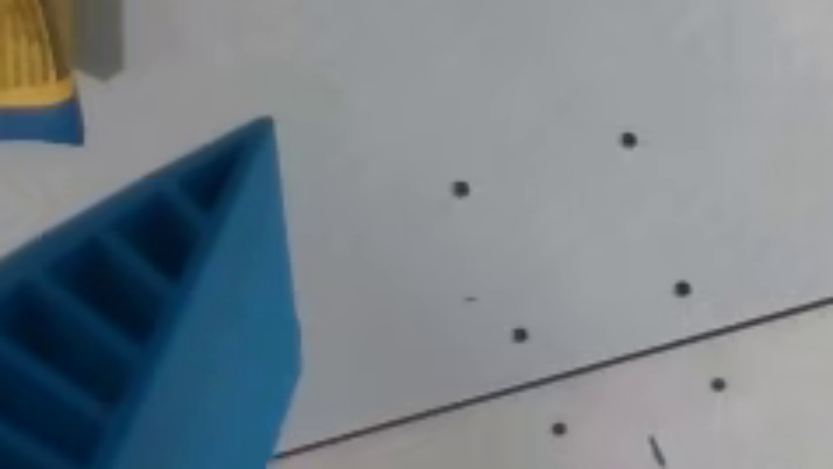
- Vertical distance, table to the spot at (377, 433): 0.0 centimetres
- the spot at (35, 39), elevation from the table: 2.8 centimetres
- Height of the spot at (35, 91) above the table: 2.5 centimetres
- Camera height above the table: 39.2 centimetres
